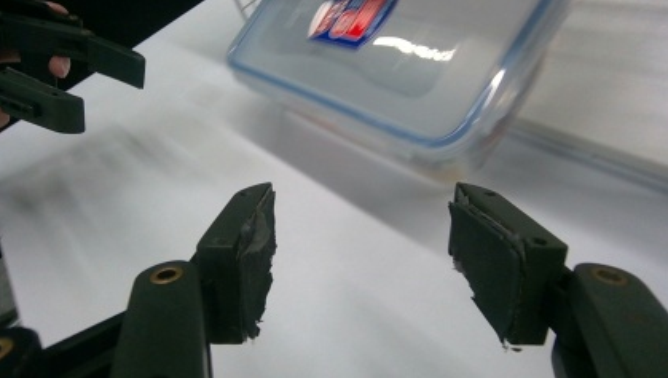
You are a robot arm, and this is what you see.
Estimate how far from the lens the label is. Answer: roughly 20.5 cm
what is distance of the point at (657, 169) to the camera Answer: roughly 17.7 cm
